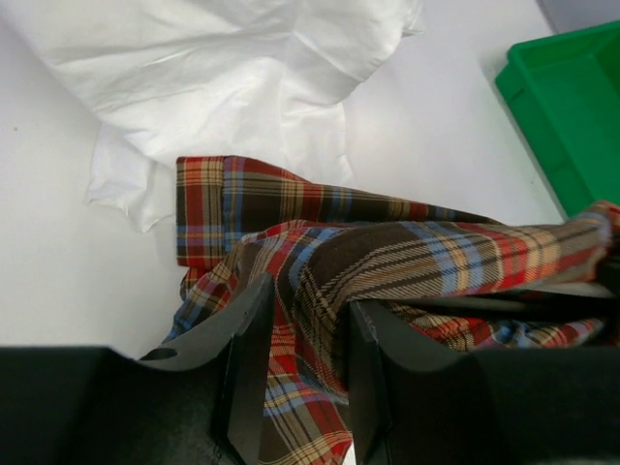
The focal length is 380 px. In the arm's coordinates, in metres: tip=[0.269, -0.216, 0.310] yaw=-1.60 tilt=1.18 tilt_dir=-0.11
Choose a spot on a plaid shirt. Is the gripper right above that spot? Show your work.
Plaid shirt: pixel (322, 265)
Where the gripper would land: (306, 284)
Gap right in the picture ≈ 0.003 m
Gap up in the picture ≈ 0.004 m
Picture right, in the arm's axes = (cos(yaw), sin(yaw)) = (cos(-1.60), sin(-1.60)) = (-0.029, -1.000)
Picture up, in the arm's axes = (-sin(yaw), cos(yaw)) = (1.000, -0.029)
Move = gap right × picture right + gap up × picture up = 0.003 × (-0.029, -1.000) + 0.004 × (1.000, -0.029) = (0.004, -0.003) m
Goal = tip + move = (0.269, -0.216) + (0.004, -0.003) = (0.273, -0.219) m
Length of the move = √(0.004² + (-0.003)²) = 0.005 m
Lined up (within 0.02 m)? 0.005 < 0.02, so yes
